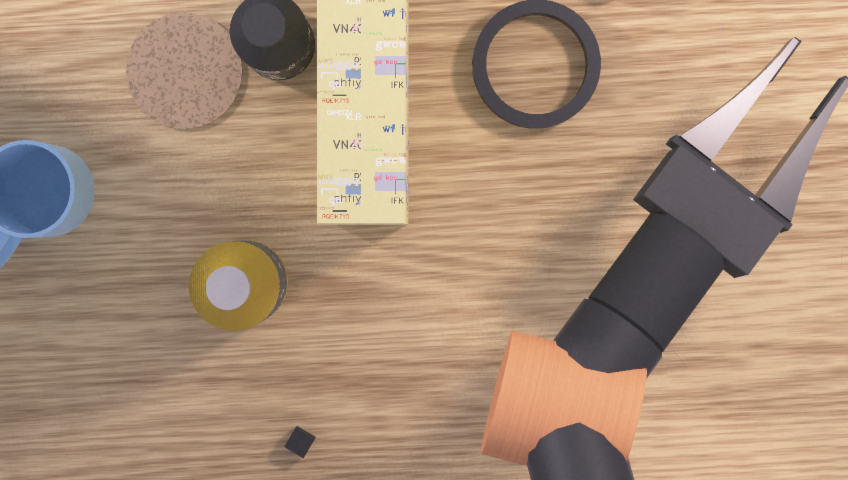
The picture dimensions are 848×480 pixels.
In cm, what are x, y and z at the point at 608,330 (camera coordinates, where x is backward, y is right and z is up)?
(-160.8, 12.5, -6.1)

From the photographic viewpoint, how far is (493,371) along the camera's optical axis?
1.807 m

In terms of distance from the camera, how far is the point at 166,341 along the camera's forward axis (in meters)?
1.807

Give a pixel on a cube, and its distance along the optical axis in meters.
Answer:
(300,442), 1.791 meters

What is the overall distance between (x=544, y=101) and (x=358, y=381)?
25.5 cm

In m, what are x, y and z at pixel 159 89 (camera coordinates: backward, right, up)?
(-1.802, -0.200, 0.114)

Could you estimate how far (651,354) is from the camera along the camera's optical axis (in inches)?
63.69

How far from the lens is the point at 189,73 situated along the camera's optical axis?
1.802m

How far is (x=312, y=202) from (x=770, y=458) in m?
0.399

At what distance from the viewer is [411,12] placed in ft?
5.923

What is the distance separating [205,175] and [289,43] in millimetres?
183

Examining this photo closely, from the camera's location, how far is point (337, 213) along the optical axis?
151.6cm

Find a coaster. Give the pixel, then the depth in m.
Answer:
(183, 71), 1.802 m

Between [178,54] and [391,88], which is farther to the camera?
[178,54]

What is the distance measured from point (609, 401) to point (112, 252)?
0.432m

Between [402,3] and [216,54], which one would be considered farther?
[216,54]

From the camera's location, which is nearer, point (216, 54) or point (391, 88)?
point (391, 88)

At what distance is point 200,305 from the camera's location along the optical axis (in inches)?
66.07

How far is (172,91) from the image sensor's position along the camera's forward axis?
1.802 m
